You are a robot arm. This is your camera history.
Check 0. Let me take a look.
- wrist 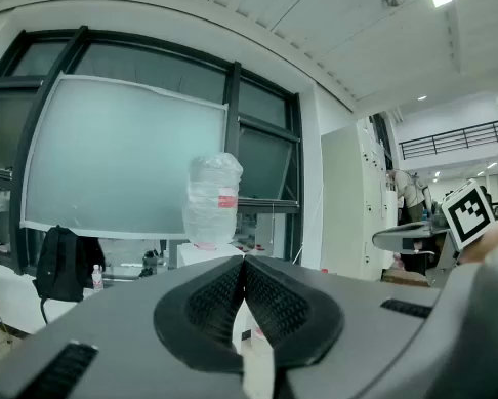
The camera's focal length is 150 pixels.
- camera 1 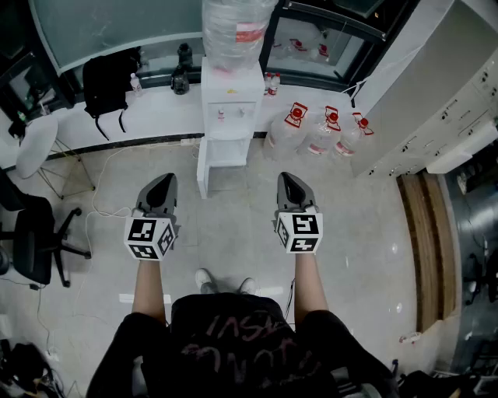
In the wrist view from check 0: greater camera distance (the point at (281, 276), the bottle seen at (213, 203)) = the bottle seen at (213, 203)
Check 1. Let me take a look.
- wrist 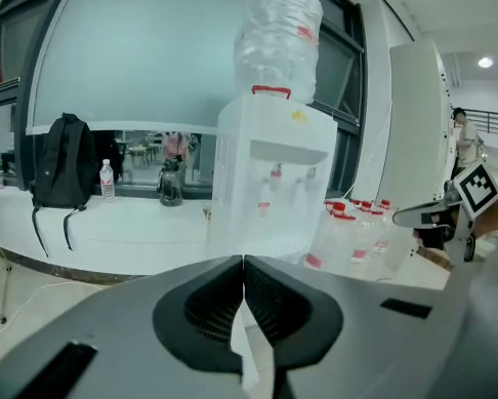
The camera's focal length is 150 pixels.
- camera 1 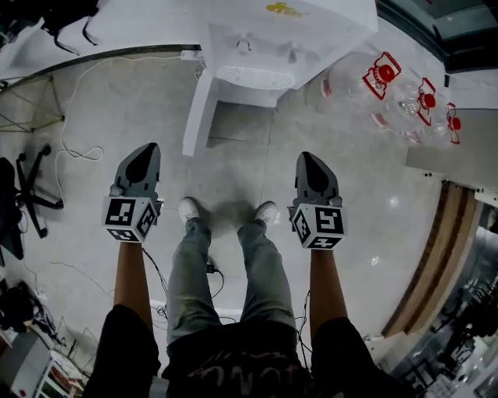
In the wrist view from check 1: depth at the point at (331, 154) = 41.3cm
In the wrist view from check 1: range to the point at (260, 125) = 30.0cm
